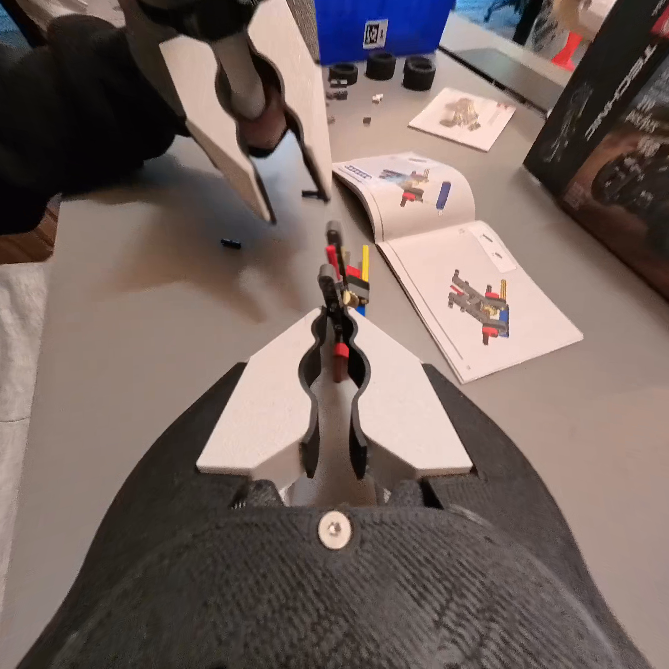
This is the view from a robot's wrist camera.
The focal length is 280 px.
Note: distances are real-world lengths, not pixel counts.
Straight-line distance, the spot at (592, 156) to the spot at (590, 94): 5.1 cm.
The straight-line distance between the spot at (404, 418) and the spot at (562, 18) is 51.4 cm.
Relative to the camera, the spot at (404, 418) sits at a depth of 7.5 cm.
Measured from the camera, the closer of the spot at (605, 218) and the spot at (68, 317) is the spot at (68, 317).
Of the spot at (562, 18) and the spot at (275, 388), the one farther from the camera is the spot at (562, 18).
The spot at (590, 94) sits 24.0 cm from the camera.
